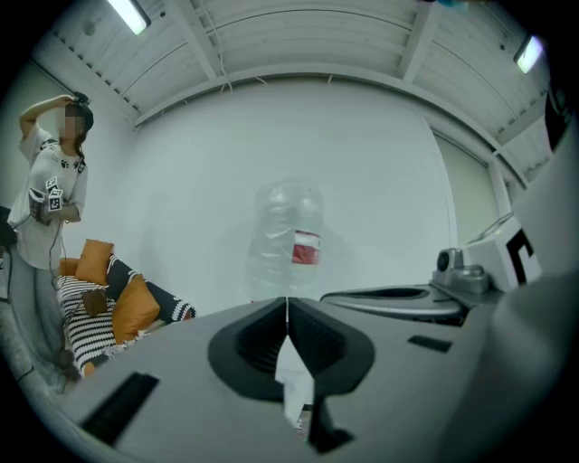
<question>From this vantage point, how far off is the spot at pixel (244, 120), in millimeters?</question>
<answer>914</answer>
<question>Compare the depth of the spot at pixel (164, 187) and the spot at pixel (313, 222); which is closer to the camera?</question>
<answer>spot at pixel (313, 222)</answer>
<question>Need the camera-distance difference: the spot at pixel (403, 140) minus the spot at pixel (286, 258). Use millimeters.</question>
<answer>343</answer>
